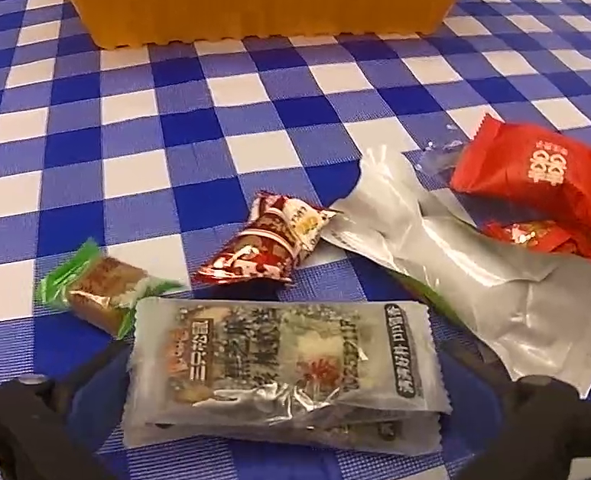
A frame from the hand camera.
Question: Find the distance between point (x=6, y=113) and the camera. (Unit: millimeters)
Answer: Approximately 264 millimeters.

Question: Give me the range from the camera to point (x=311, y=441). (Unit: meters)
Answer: Approximately 0.139 meters.

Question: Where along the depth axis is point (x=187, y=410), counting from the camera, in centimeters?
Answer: Approximately 13.0 centimeters.

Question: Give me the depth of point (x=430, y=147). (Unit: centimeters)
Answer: Approximately 25.6 centimeters.

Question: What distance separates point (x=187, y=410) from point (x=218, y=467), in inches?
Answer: Approximately 1.1 inches.

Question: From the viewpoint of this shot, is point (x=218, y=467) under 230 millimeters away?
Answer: Yes.

